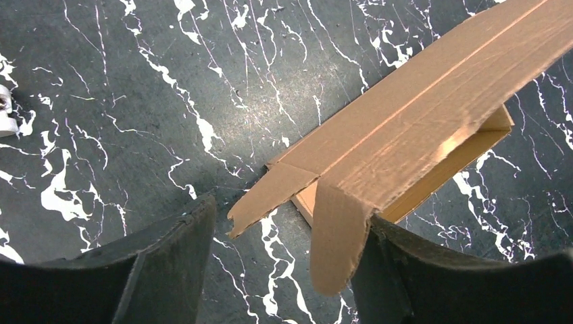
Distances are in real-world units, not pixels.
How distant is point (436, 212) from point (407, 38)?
0.169m

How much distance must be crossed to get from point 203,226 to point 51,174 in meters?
0.182

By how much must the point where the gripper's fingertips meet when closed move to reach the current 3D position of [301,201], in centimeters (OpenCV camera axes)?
(2.0, 1.4, 10.5)

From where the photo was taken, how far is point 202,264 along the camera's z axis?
12.6cm

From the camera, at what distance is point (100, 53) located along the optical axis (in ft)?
0.757

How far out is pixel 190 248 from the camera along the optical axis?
0.353ft

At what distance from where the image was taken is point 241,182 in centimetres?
25.3

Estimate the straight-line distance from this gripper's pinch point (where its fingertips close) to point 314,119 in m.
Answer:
0.130

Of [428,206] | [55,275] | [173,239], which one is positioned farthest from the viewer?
[428,206]

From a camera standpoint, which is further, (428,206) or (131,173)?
(428,206)

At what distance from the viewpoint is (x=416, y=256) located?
71mm

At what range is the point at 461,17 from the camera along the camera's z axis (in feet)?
0.922

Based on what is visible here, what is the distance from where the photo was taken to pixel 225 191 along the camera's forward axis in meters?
0.251

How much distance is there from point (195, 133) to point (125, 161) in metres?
0.061

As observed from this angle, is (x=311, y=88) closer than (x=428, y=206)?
Yes

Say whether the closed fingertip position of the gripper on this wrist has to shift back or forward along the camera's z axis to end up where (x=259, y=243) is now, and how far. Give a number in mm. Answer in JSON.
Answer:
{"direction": "forward", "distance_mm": 108}

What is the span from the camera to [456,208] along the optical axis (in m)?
0.288

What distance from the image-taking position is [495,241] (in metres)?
0.296

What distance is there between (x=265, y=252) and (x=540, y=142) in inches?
11.96

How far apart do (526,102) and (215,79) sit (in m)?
0.311

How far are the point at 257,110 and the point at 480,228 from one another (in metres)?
0.252

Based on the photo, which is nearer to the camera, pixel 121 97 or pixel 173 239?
pixel 173 239

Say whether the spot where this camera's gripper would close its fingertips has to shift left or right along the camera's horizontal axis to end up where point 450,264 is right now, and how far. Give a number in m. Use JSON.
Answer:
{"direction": "right", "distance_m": 0.038}

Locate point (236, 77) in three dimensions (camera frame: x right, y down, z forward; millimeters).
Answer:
(-38, -75, 249)

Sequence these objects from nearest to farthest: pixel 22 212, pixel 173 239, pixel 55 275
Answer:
pixel 55 275 < pixel 173 239 < pixel 22 212

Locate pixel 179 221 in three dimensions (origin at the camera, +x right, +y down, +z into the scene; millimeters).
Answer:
(-36, 20, 103)

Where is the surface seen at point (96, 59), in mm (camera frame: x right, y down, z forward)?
(-147, -84, 231)
